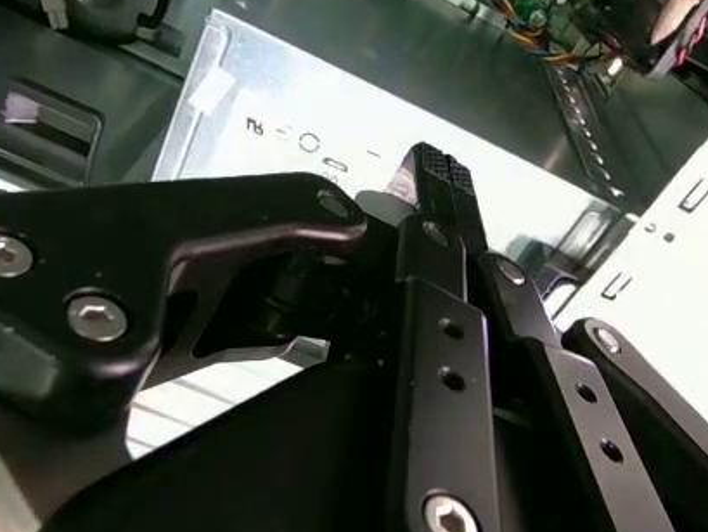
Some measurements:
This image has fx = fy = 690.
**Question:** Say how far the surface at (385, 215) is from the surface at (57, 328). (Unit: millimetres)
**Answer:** about 73 millimeters

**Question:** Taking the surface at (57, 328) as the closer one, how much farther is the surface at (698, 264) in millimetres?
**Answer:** about 336 millimeters

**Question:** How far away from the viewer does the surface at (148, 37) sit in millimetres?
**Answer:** about 348 millimeters

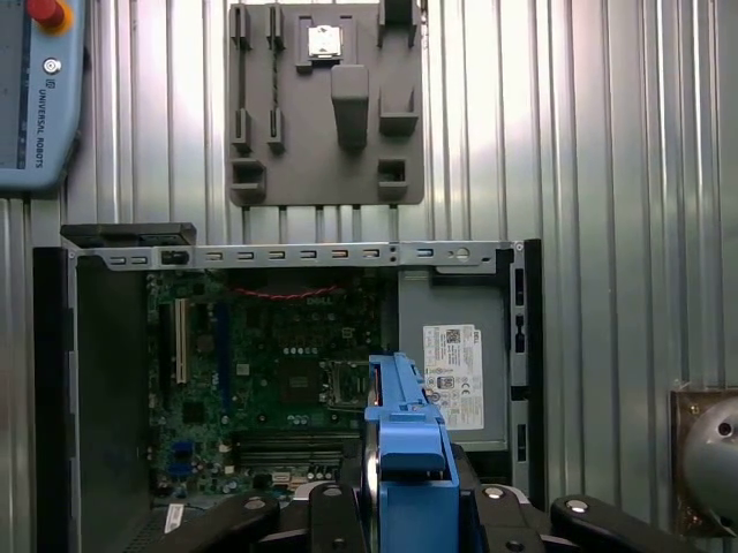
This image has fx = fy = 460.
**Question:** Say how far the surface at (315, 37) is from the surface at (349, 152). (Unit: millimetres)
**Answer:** about 124 millimeters

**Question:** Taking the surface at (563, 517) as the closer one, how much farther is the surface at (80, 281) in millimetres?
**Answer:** about 226 millimeters

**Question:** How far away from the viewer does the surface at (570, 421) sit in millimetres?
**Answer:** about 491 millimeters

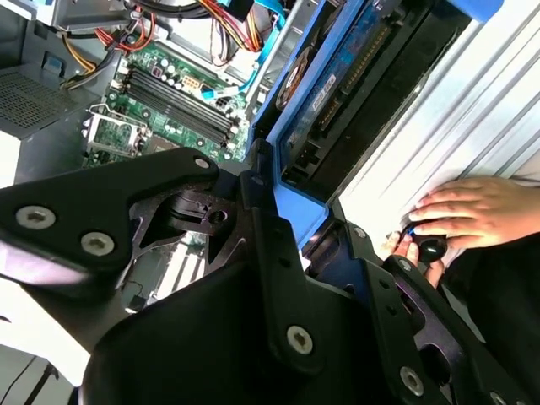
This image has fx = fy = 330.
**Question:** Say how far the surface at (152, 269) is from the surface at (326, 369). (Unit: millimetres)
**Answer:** about 411 millimeters

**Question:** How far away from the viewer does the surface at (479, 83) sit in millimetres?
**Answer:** about 398 millimeters

